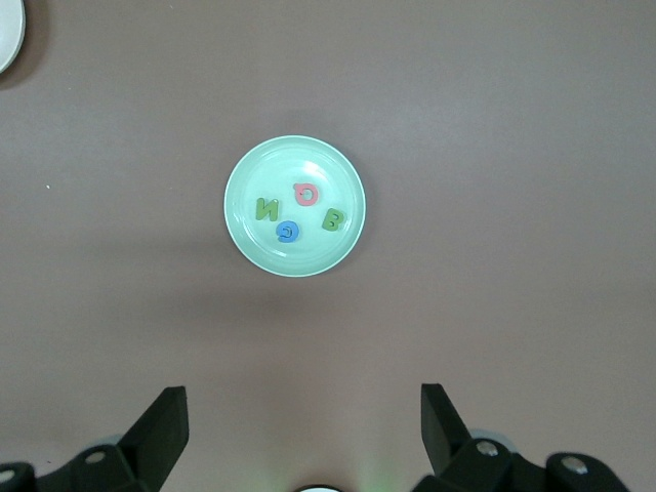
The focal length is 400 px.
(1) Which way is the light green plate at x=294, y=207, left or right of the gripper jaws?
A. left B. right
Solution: A.
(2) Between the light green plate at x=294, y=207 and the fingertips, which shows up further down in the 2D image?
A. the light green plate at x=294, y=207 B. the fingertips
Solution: B.
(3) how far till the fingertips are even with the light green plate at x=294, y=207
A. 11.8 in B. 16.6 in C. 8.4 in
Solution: B.
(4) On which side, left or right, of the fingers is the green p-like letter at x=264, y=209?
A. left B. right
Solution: A.
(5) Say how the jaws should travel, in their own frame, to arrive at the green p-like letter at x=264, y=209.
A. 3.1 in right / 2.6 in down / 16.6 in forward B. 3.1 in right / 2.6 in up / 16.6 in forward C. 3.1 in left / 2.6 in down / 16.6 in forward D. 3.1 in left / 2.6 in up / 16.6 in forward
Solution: D.
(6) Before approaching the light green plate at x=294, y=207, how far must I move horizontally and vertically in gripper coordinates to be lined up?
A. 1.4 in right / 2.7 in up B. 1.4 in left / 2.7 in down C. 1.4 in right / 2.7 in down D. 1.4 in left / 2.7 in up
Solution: D.
